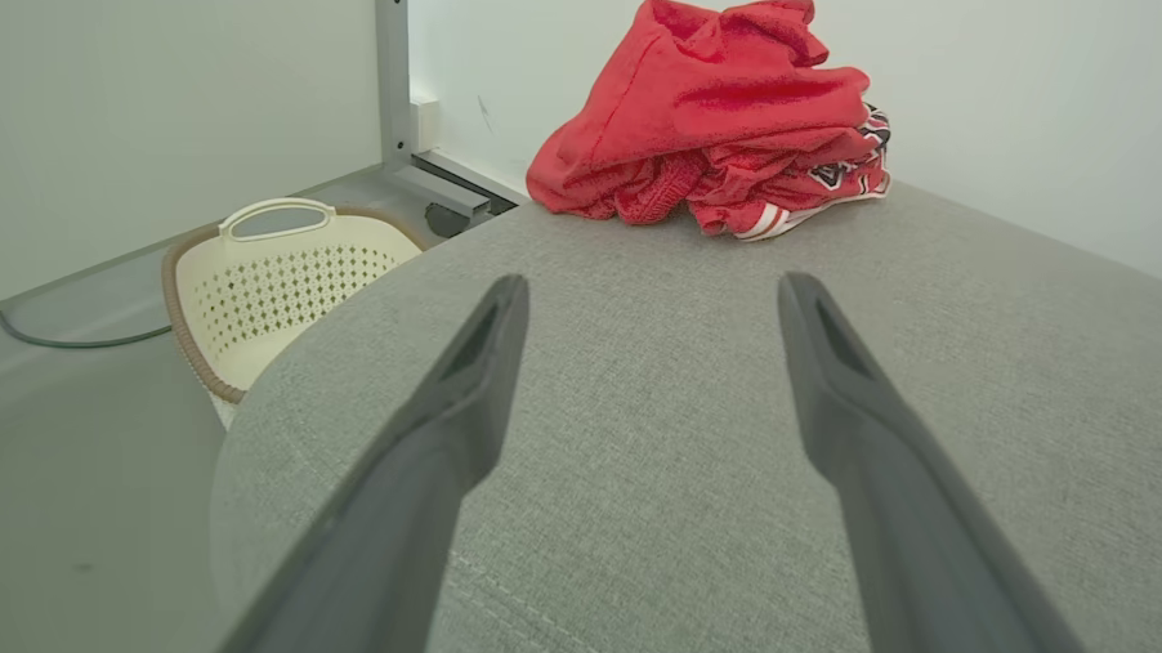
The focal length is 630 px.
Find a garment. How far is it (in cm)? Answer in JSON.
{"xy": [716, 121], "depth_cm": 35.7}
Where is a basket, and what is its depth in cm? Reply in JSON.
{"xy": [266, 282], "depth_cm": 77.8}
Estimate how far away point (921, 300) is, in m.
0.371
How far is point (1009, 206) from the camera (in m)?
0.693
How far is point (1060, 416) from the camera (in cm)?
30.1
